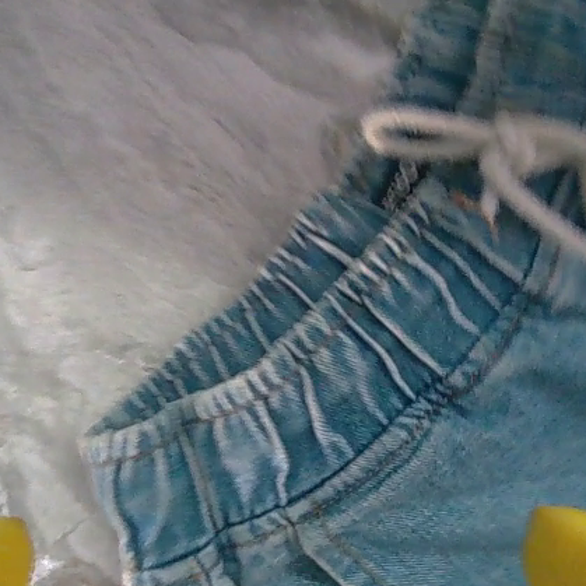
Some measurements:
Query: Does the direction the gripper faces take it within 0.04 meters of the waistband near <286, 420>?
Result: yes
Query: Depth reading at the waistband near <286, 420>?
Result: 0.172 meters
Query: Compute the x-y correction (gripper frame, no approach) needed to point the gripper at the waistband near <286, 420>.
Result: 0.005 meters right and 0.026 meters down
